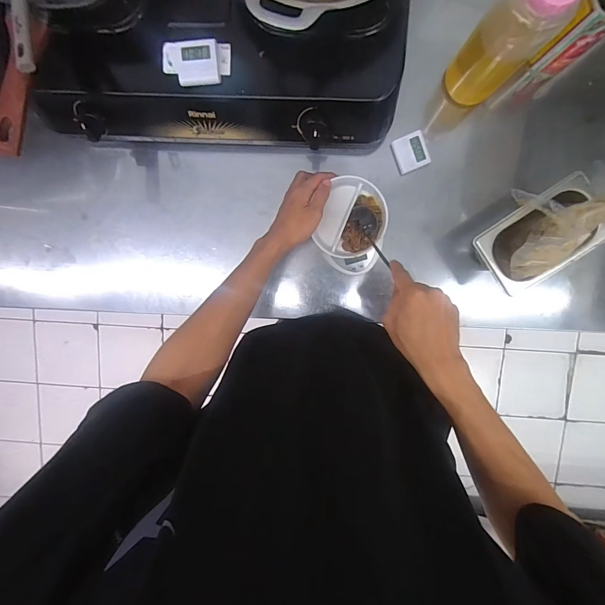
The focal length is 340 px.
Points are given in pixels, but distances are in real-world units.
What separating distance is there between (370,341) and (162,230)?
1.407 feet

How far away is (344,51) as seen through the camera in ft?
1.826

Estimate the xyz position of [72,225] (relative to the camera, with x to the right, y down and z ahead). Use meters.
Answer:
(-0.424, -0.143, 0.629)

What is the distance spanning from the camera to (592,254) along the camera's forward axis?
0.699 m

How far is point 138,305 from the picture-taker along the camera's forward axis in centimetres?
65.8

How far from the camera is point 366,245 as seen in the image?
567mm

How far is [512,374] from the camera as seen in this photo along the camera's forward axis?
1771 mm

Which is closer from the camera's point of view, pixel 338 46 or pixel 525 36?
pixel 525 36

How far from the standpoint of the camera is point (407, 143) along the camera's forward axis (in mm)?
576

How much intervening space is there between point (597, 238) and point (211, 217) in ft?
2.028

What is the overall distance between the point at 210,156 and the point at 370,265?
0.337 meters

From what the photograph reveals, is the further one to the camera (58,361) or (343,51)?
(58,361)

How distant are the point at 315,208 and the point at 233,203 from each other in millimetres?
178

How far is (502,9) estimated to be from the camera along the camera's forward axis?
40.0 centimetres

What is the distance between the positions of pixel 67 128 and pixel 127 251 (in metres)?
0.226

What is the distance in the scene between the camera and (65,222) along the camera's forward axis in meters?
0.629

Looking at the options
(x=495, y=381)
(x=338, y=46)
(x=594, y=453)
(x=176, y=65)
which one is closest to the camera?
(x=176, y=65)

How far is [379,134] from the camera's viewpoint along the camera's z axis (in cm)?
56.6

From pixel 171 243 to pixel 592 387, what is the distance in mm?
1816

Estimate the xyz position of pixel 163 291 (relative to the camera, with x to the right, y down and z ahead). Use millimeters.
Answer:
(-265, -21, 648)

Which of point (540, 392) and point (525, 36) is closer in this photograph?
point (525, 36)

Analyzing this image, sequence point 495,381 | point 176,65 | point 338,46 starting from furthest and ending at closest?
point 495,381
point 338,46
point 176,65

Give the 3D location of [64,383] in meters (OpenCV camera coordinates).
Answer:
(-1.152, 0.392, 1.652)
